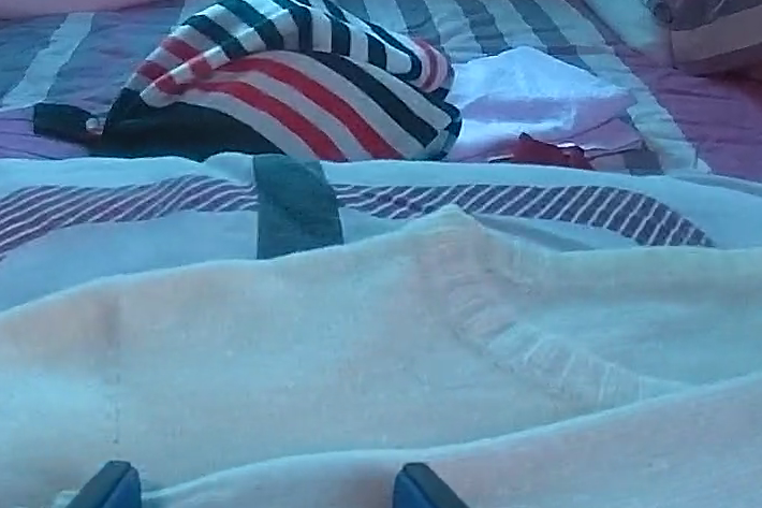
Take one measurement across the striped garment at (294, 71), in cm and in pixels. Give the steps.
Physical span ≈ 30.3 cm
Edges: (139, 67), (451, 77)
Apparent span = sqrt((451 - 139)^2 + (77 - 67)^2) = 312 px
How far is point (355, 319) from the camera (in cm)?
20.2
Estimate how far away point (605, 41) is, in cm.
111.8
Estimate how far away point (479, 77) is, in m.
0.91
